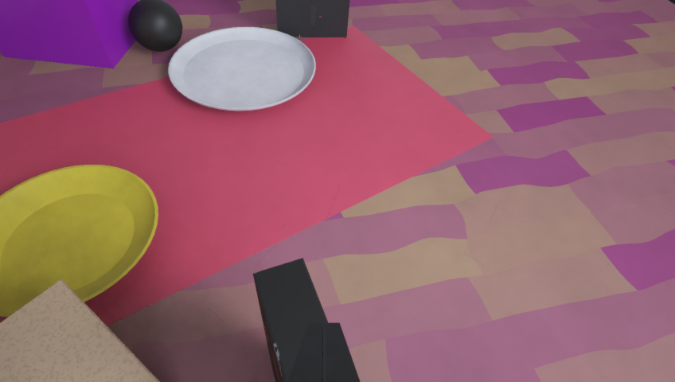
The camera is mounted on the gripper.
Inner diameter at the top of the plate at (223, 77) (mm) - 157 millimeters
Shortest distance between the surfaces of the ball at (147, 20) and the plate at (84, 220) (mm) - 181 millimeters
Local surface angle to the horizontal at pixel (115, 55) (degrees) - 90 degrees
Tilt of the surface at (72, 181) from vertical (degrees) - 57 degrees
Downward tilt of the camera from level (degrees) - 50 degrees
